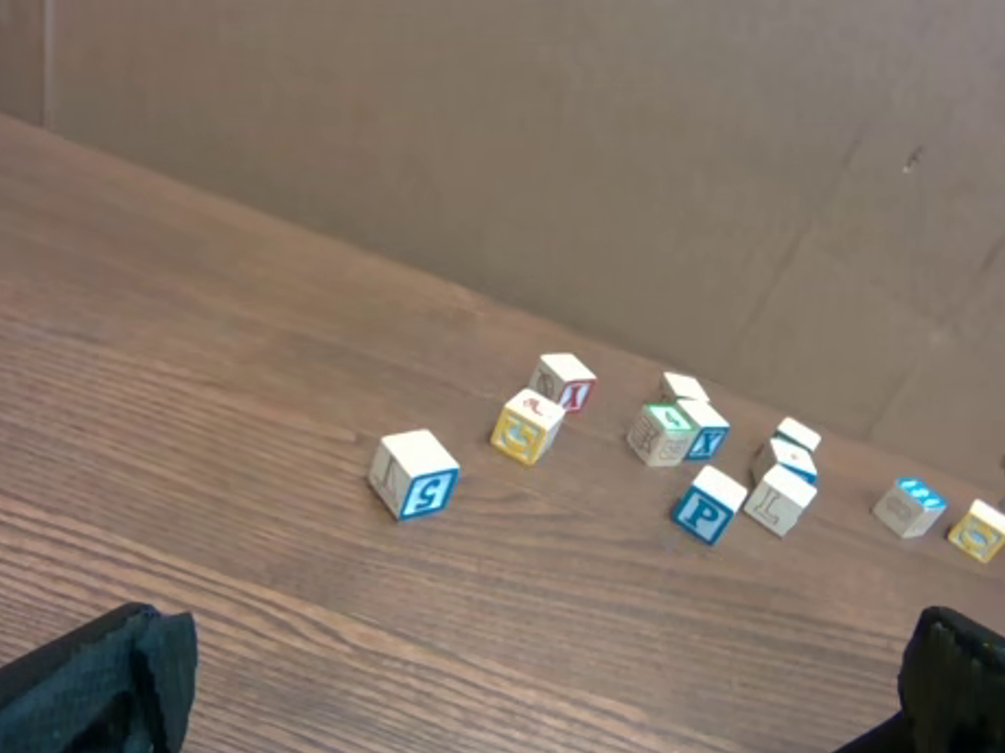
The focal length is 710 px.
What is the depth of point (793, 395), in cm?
64.4
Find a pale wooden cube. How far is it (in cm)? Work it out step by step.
Pixel: (414, 471)
Opposite edges: (384, 438), (442, 509)
Apparent size = √((442 - 384)² + (509 - 438)²) = 92 px
Real size ≈ 4.7 cm
Depth = focal length · real size / apparent size = 710 · 4.7 / 92 = 36.3 cm
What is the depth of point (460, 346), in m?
0.53
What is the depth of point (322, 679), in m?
0.27
